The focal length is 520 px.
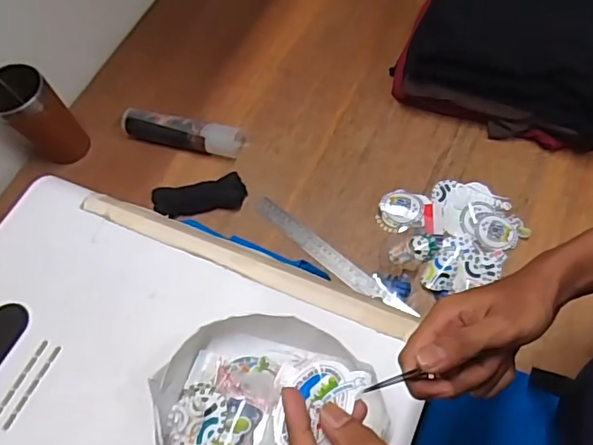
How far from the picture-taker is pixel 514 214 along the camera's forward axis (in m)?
0.734

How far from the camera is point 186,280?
0.593 m

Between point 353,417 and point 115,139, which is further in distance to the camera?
point 115,139

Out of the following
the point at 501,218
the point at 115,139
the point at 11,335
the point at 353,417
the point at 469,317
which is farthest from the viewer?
the point at 115,139

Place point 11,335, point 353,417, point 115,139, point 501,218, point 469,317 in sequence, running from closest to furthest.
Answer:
point 353,417, point 469,317, point 11,335, point 501,218, point 115,139

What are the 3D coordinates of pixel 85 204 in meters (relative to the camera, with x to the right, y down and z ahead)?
(-0.227, -0.022, 0.648)

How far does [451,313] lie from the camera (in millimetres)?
355

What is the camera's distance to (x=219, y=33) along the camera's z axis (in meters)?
0.987

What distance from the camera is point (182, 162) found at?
861mm

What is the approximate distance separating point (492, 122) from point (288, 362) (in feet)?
1.637

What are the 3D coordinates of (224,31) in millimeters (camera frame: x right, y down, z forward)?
(-120, -351, 993)

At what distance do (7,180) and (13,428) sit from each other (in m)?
0.445

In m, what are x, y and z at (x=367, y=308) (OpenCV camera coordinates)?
(0.079, 0.091, 0.553)

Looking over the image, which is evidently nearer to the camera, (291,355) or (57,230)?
(291,355)

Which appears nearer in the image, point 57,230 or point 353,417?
point 353,417

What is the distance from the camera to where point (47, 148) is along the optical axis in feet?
2.814

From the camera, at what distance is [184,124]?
0.844 metres

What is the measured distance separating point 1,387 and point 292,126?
1.628ft

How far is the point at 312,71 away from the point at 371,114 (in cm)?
13.5

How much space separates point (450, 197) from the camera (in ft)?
2.515

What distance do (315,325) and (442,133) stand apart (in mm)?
425

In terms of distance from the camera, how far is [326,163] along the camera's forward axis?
2.680ft

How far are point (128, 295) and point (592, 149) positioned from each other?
675 mm
